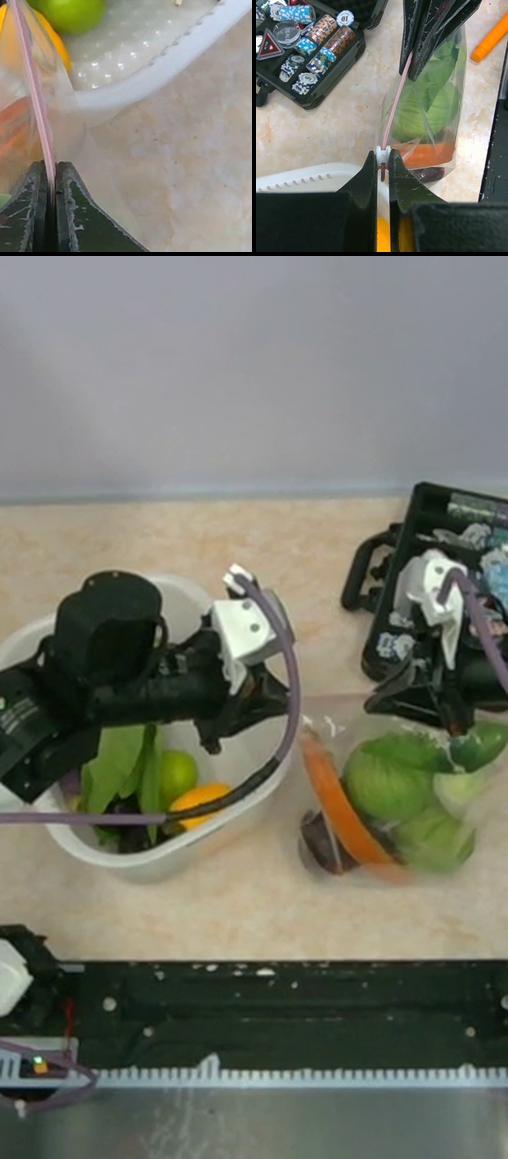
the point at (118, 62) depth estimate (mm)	478
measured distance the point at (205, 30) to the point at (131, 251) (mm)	267
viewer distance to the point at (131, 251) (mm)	85
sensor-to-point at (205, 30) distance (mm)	331
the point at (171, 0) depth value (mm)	504
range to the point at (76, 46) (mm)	479
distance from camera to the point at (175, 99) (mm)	474
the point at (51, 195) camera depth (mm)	120
